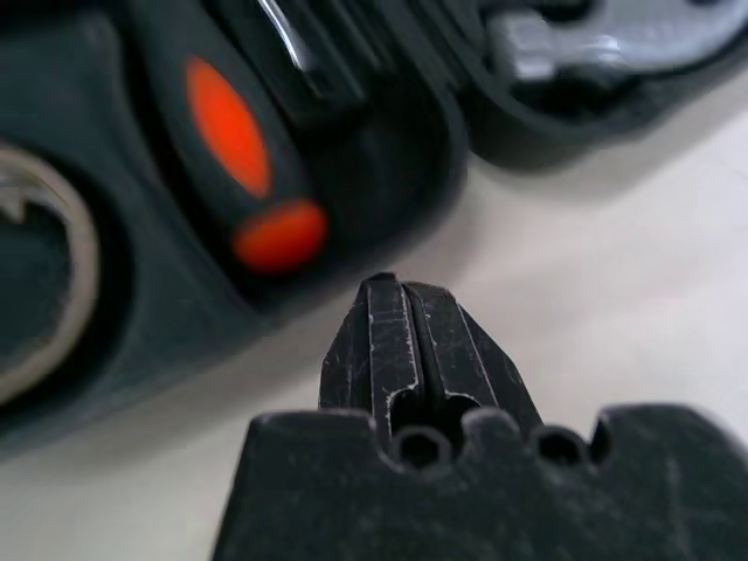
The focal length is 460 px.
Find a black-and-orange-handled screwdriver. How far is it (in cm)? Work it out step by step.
Location: (235, 146)
Endpoints: (177, 152), (270, 102)
Span in pixels = sqrt((270 - 177)^2 + (152 - 102)^2) = 106 px
Actual span: about 2.6 cm
Distance = focal length * actual span / span in pixels = 460 * 2.6 / 106 = 11.3 cm
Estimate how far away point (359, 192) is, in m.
0.127
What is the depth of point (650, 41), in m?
0.132
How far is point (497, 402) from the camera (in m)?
0.064
